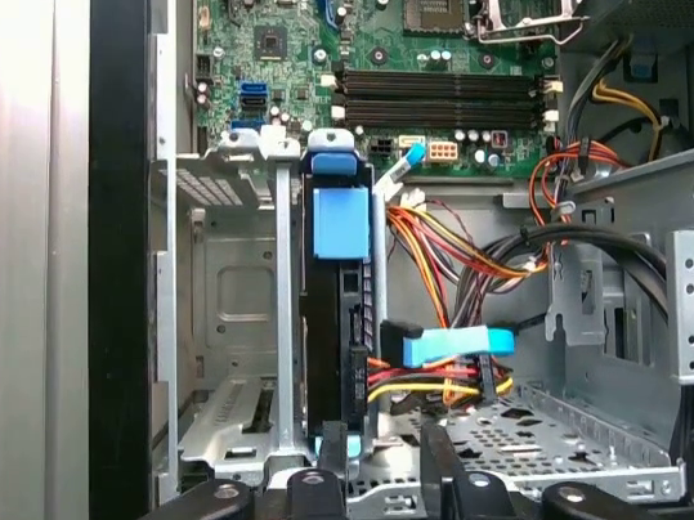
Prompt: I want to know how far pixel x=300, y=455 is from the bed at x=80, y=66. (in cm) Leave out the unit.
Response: no bed visible

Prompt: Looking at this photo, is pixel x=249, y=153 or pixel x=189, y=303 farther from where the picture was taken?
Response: pixel x=189, y=303

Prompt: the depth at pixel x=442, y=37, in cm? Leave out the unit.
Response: 34.6

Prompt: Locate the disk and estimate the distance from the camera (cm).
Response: x=337, y=309, 19.7 centimeters

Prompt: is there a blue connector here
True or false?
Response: true

